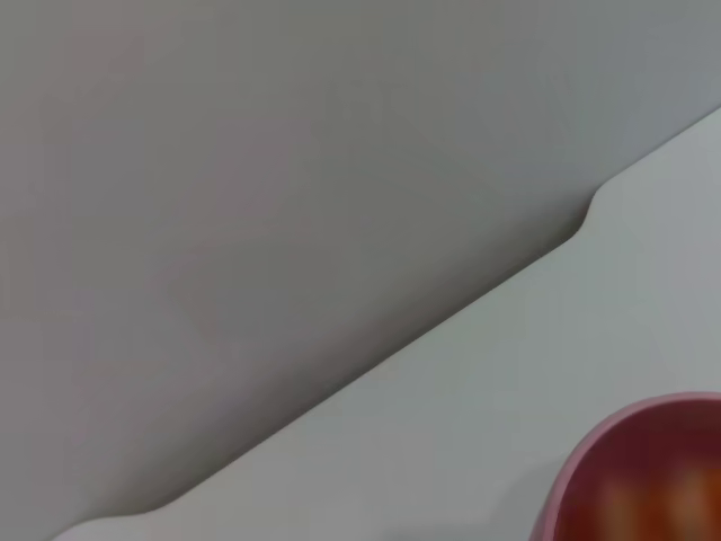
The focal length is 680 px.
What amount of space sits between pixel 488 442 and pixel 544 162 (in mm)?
184

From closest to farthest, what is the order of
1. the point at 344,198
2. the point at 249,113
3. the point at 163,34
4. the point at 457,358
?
the point at 163,34
the point at 249,113
the point at 344,198
the point at 457,358

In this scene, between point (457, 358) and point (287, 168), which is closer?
point (287, 168)

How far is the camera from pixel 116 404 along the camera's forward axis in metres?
0.362

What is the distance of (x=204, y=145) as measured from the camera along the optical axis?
0.303m

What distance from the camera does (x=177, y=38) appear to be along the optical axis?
0.884ft

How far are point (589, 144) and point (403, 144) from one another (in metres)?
0.161

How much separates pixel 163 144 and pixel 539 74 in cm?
22.2

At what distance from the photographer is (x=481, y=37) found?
356mm

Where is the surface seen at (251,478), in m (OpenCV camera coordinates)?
(-0.058, 0.119, 0.398)

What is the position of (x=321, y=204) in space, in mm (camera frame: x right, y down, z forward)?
(-16, -36, 360)

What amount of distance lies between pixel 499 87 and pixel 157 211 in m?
0.200

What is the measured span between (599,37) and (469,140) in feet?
0.330

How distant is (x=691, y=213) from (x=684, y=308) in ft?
0.272

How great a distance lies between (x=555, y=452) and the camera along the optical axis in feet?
1.207

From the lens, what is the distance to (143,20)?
259mm

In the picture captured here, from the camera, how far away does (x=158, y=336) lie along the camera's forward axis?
0.351 m

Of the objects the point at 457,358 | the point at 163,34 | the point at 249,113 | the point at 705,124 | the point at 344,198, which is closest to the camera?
the point at 163,34

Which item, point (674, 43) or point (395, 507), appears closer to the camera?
point (395, 507)

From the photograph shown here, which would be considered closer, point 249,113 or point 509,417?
point 249,113

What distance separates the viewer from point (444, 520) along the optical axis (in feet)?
1.170

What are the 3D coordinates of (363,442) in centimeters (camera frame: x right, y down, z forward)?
(0.6, 9.8, 39.8)

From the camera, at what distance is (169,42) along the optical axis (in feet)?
0.881
